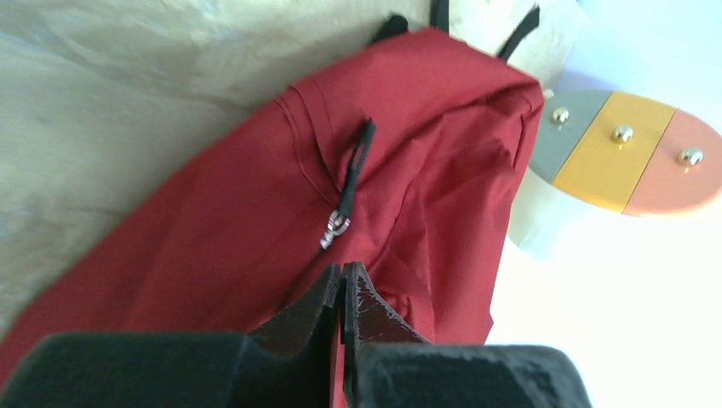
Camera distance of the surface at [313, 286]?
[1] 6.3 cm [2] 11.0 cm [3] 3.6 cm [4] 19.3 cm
2
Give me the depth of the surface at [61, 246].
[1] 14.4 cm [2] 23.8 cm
1
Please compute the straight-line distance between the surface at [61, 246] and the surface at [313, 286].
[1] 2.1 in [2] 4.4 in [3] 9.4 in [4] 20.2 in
2
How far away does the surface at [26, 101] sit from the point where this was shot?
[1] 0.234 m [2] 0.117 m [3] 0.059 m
2
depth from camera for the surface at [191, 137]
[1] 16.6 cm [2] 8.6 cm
1
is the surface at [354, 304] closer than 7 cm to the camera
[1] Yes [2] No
2
